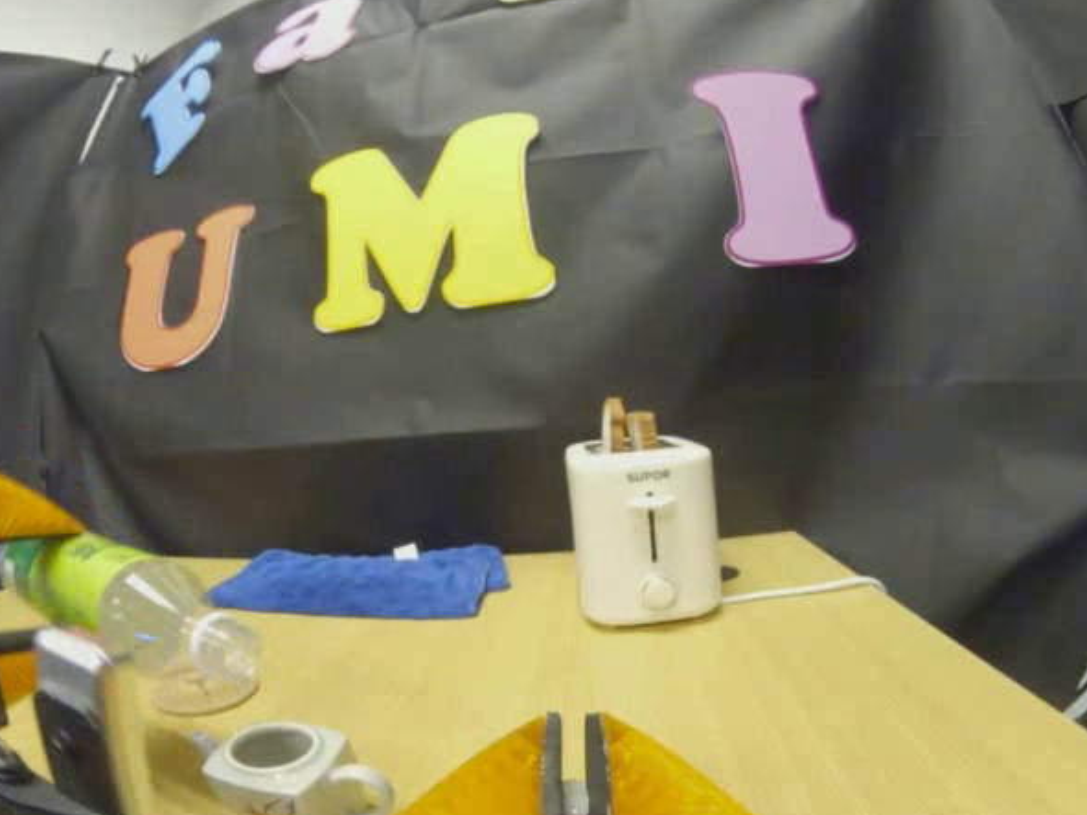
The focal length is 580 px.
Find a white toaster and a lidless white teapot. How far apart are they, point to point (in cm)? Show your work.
White toaster: pixel (642, 528), depth: about 47.4 cm
Lidless white teapot: pixel (297, 780), depth: about 18.2 cm
Offset across the image: about 18.5 cm
Depth offset = 47.4 - 18.2 = 29.2 cm
Total distance = sqrt(offset across the image^2 + depth offset^2) = sqrt(18.5^2 + 29.2^2) = 34.6 cm
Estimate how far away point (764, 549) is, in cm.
67.6
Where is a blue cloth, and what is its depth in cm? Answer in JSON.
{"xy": [365, 580], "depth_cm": 62.5}
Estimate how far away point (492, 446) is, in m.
0.73
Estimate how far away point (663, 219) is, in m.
0.65
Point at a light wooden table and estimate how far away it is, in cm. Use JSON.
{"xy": [870, 758], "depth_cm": 24.1}
